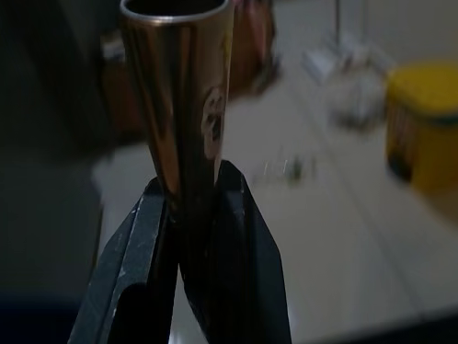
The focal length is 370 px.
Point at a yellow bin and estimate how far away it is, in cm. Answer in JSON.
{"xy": [446, 108], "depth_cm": 81.5}
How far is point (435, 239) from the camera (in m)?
0.867
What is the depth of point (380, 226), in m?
0.916
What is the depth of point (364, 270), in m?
0.842
